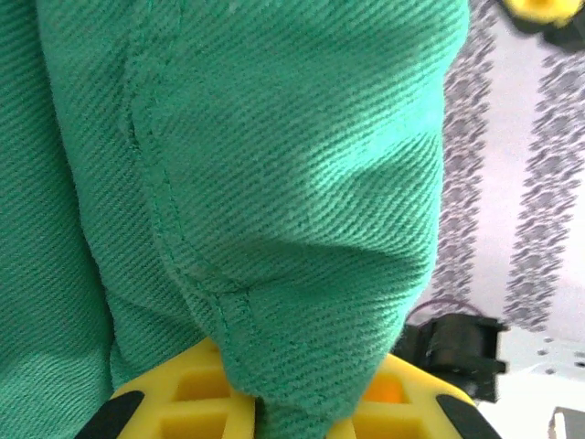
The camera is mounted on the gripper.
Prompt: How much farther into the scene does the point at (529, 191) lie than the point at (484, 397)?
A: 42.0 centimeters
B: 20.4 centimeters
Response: B

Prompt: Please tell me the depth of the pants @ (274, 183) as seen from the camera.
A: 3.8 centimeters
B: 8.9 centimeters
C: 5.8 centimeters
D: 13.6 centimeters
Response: C

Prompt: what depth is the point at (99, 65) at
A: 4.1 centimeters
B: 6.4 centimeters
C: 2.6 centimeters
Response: B

